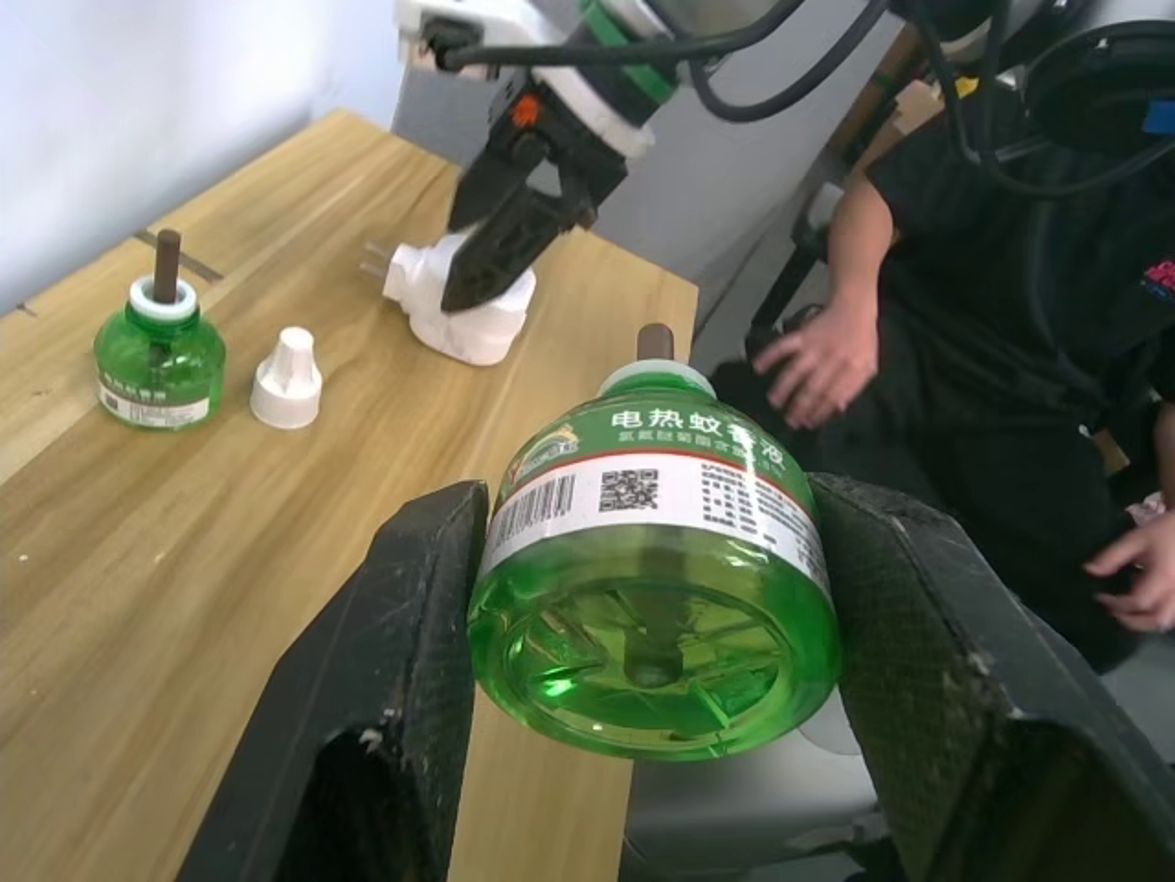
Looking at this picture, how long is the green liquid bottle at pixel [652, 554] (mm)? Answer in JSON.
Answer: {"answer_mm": 55}
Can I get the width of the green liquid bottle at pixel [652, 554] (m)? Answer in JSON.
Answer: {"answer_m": 0.039}
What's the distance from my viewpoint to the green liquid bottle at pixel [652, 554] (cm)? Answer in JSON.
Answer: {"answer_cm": 7.1}
